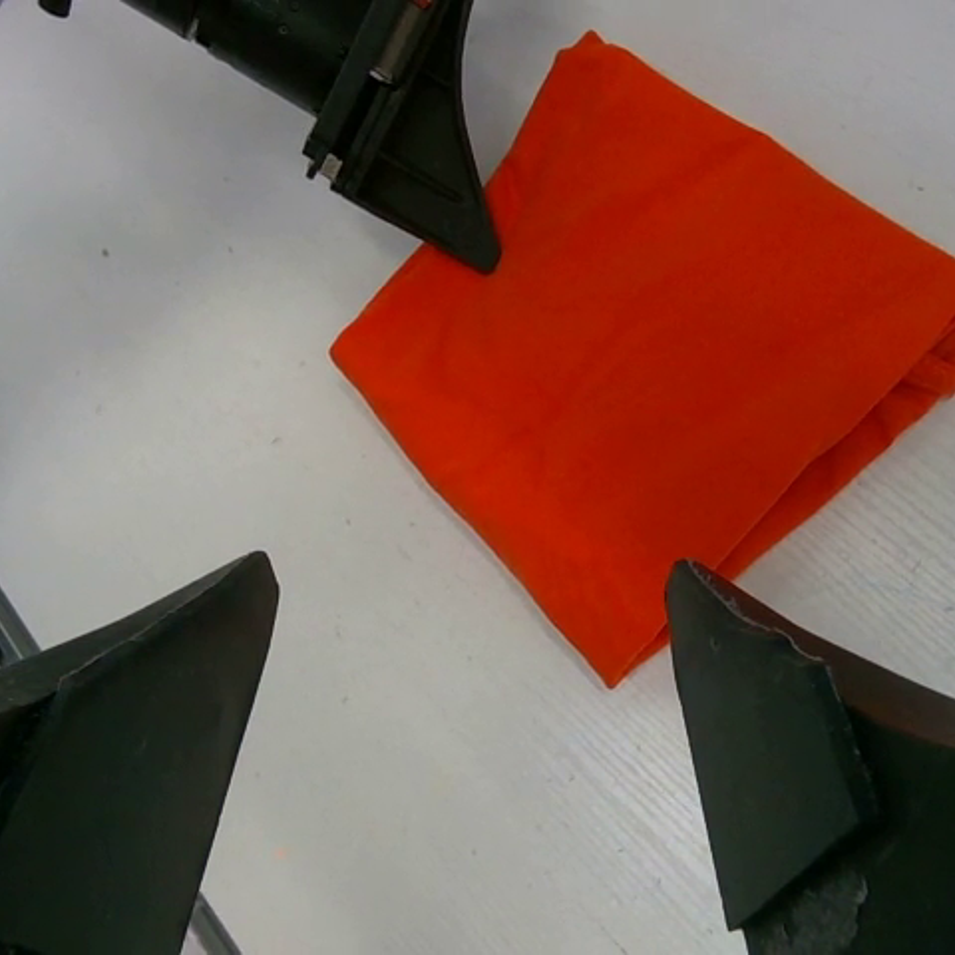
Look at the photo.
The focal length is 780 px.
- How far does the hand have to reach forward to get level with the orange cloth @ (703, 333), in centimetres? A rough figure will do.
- The remaining forward travel before the fingers are even with the orange cloth @ (703, 333) is 17 cm.
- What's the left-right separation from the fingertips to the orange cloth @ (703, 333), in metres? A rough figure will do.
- Taken left-right from the claw, the orange cloth @ (703, 333) is located 0.09 m to the right.
